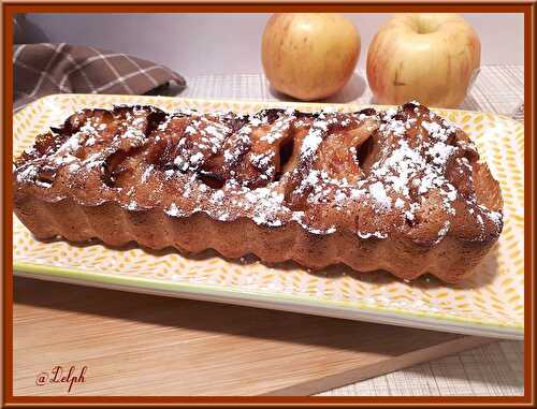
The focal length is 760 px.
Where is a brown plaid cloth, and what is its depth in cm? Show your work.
Location: (82, 71)
Edge pixels: (13, 67), (183, 77)
Apparent span = sqrt((183 - 13)**2 + (77 - 67)**2) = 170 px
True span ~ 13.4 cm
Depth = focal length * true span / apparent span = 760 * 13.4 / 170 = 59.9 cm
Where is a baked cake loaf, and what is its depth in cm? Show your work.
Location: (266, 185)
Edge pixels: (17, 172), (498, 202)
Apparent span = sqrt((498 - 17)**2 + (202 - 172)**2) = 482 px
True span ~ 27.2 cm
Depth = focal length * true span / apparent span = 760 * 27.2 / 482 = 42.9 cm
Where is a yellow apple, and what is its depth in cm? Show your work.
Location: (423, 59)
Edge pixels: (367, 72), (480, 47)
Apparent span = sqrt((480 - 367)**2 + (72 - 47)**2) = 116 px
True span ~ 8.1 cm
Depth = focal length * true span / apparent span = 760 * 8.1 / 116 = 53.1 cm
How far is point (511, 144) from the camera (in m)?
0.48
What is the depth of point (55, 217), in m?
0.45
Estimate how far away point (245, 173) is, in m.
0.43
